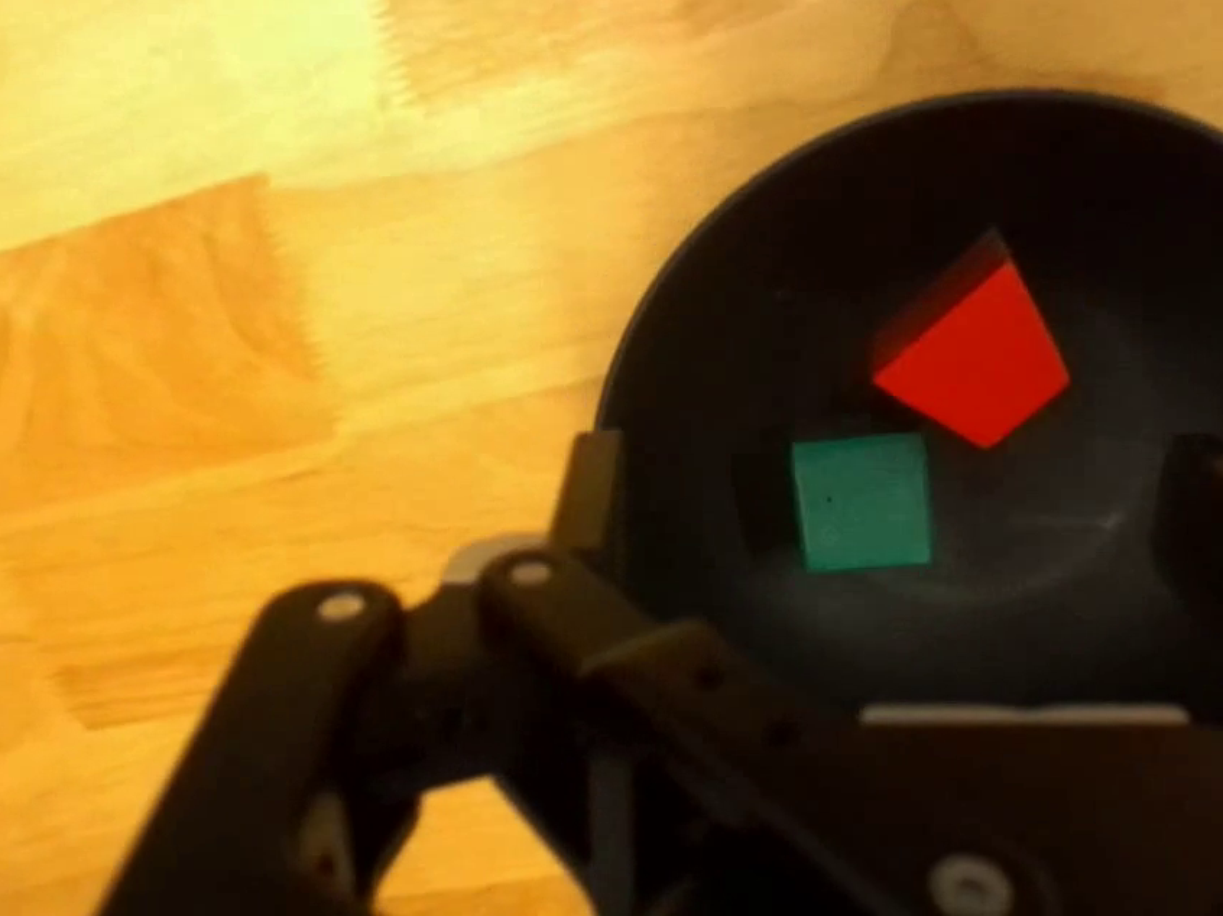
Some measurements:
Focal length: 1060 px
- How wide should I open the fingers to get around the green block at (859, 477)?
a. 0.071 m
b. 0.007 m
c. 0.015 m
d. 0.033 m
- d. 0.033 m
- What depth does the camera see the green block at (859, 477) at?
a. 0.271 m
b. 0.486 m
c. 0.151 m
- a. 0.271 m
